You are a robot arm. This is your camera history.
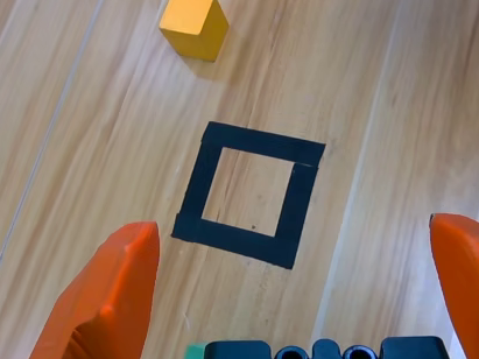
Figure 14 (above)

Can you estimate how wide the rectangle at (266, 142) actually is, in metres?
0.101 m.
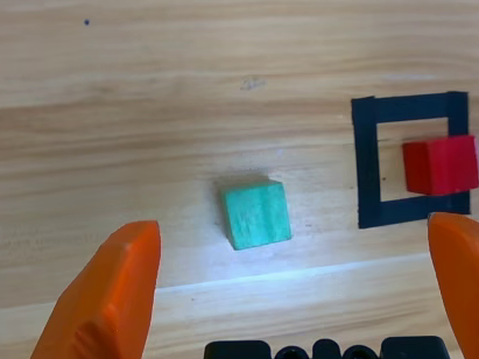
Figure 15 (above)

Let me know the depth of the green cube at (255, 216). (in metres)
0.312 m.
